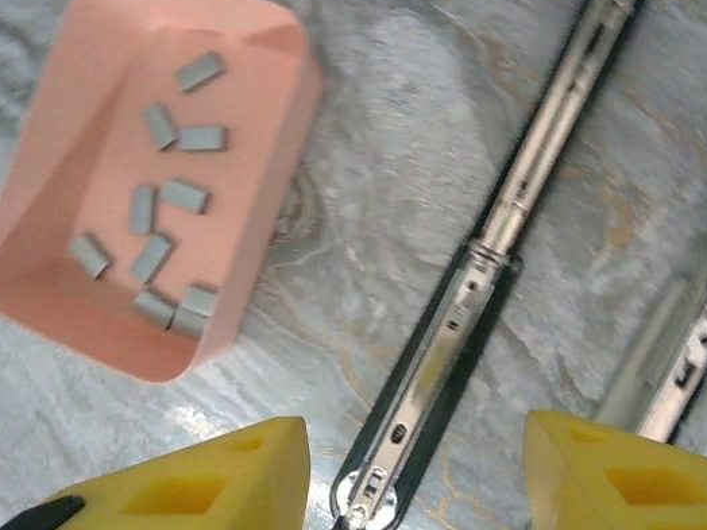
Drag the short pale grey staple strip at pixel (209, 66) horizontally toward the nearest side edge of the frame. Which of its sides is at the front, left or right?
Left.
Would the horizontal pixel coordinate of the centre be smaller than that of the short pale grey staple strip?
No.
